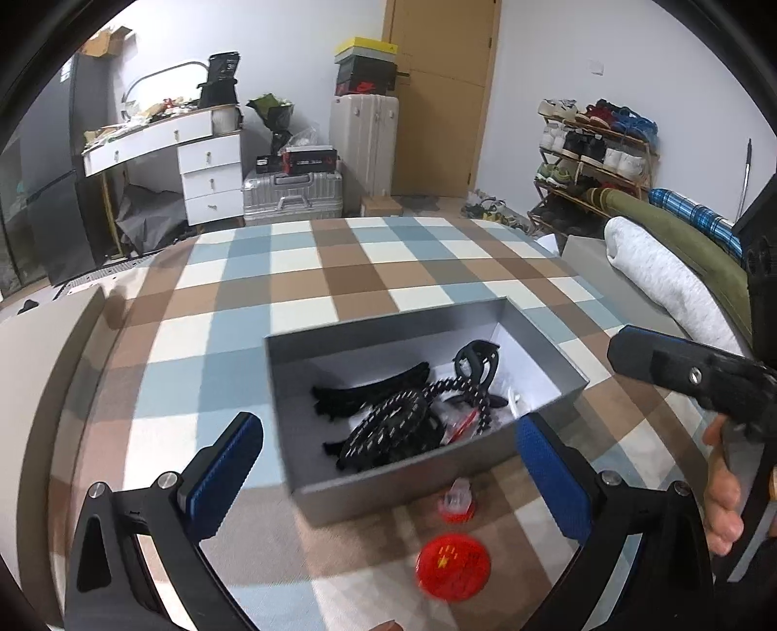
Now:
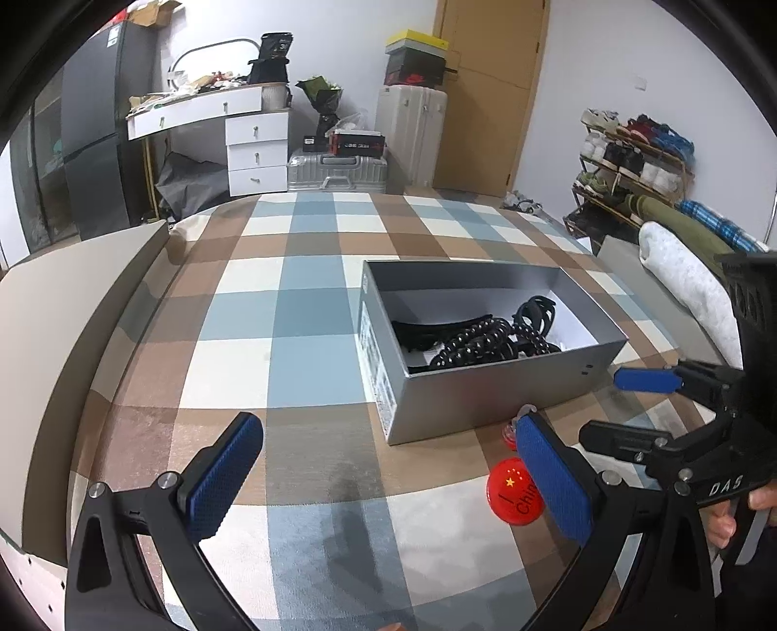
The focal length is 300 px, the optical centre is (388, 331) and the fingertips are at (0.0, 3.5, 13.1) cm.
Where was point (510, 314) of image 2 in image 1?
[449, 359]
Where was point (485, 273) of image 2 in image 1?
[417, 322]
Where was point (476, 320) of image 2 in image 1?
[407, 374]
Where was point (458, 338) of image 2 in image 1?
[379, 408]
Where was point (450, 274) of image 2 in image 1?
[374, 330]
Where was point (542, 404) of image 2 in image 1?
[487, 465]
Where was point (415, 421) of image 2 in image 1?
[326, 512]
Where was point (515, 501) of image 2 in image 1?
[451, 578]
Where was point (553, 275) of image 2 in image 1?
[500, 308]
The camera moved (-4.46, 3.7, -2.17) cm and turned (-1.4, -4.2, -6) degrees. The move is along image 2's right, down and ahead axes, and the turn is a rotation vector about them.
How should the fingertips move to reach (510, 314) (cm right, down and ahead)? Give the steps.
In image 1: (449, 359)
Lens distortion: small
With the camera's turn undone = (449, 359) rotated by (1.4, 4.2, 6) degrees = (469, 360)
Shift in y = 360 - 314 = 46 px
Pixels from centre = 360 - 331 = 29 px
Depth = (focal length * move down - pixels from centre * move ahead) / shift = (300 * 3.7 - 29 * (-2.17)) / 46 = (1110 - (-62.93)) / 46 = 1172.93 / 46 = 25.5 cm
Right of the camera ≈ 11.0 cm
Down from the camera ≈ -1.6 cm
Offset = (right, down, depth) - fingertips = (11.0, -1.6, 25.5) - (0.0, 3.5, 13.1) = (11.0, -5.1, 12.4) cm
Between the fingers? no
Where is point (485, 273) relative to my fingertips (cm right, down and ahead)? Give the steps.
In image 1: (417, 322)
Lens distortion: too large to triangulate
Depth by eye ≈ 22.1 cm
Right of the camera ≈ 7.5 cm
Down from the camera ≈ -4.5 cm
Offset = (right, down, depth) - fingertips = (7.5, -4.5, 22.1) - (0.0, 3.5, 13.1) = (7.5, -8.0, 9.0) cm
Between the fingers? no
